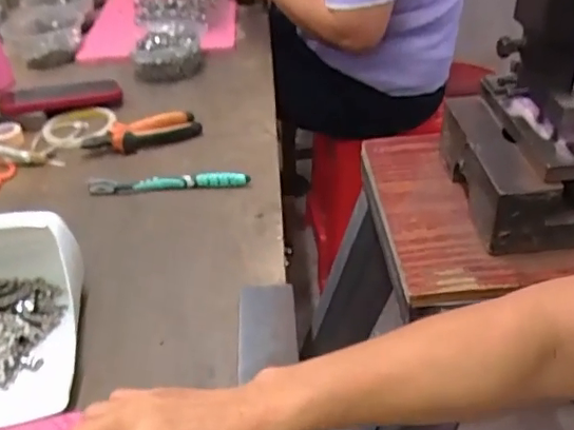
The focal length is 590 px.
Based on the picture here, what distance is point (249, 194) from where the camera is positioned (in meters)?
0.67

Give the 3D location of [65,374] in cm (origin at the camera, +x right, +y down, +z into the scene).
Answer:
(-17.4, 12.6, 46.4)

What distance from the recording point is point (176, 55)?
0.89m

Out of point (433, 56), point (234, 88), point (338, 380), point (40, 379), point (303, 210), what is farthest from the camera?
point (303, 210)

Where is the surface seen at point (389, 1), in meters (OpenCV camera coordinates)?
(0.180, -0.373, 1.027)

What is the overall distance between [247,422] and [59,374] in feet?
0.61

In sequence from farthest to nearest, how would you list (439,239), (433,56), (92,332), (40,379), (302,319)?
(302,319) > (433,56) > (439,239) > (92,332) > (40,379)

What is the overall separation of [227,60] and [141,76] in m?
0.14

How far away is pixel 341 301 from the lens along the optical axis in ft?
2.92

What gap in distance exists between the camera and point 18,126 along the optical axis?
2.604 ft

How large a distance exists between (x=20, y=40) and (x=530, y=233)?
0.85 meters

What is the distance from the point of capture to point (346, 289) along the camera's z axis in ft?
2.90

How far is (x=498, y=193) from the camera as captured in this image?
57.8cm

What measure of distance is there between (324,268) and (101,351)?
101.3cm

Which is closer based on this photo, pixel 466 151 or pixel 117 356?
pixel 117 356

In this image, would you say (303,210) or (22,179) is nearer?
(22,179)

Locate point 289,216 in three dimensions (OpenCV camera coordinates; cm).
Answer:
(0.8, 0.5, 174.8)

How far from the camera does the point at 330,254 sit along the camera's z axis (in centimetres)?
146.4

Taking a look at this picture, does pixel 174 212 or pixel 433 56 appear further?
pixel 433 56

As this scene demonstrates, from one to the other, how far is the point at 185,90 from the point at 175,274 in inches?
15.45

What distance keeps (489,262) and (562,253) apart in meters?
0.08

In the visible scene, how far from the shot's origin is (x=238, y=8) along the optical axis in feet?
3.73

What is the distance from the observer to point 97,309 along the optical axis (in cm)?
53.6
